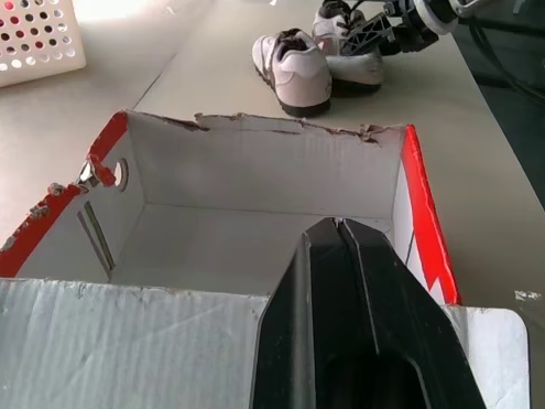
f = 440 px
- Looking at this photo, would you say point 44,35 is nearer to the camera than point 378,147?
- no
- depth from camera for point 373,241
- roughly 7.6 cm
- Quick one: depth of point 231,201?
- roughly 30.6 cm
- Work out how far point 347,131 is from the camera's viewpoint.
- roughly 26.4 cm
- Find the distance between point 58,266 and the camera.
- roughly 21.6 cm
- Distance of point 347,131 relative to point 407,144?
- roughly 3.8 cm
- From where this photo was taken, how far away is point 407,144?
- roughly 24.8 cm
